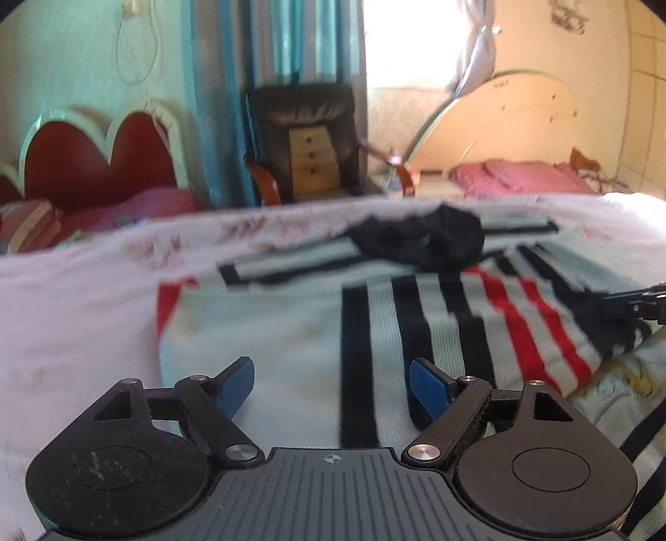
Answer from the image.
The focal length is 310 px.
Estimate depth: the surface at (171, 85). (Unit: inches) 42.2
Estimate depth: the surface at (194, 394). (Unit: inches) 3.3
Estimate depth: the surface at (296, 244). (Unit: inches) 11.2
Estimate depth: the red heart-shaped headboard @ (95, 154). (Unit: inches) 42.9
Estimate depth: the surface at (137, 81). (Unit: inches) 39.4
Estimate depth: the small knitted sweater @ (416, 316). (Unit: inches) 7.9
